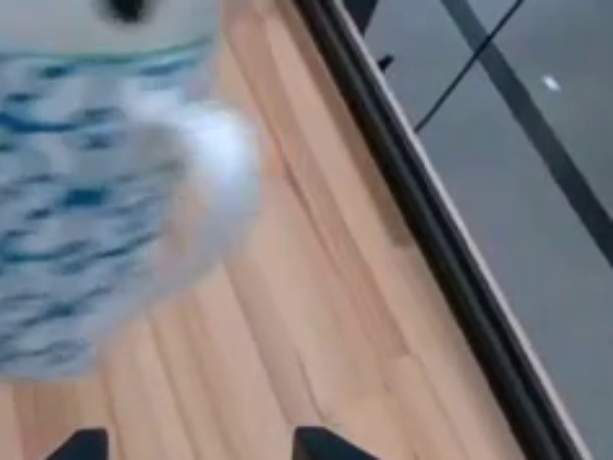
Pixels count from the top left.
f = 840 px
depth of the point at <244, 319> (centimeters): 50.9
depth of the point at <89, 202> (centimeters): 20.9
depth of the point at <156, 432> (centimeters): 44.6
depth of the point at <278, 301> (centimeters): 52.4
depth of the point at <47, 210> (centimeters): 20.7
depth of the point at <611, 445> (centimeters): 162.4
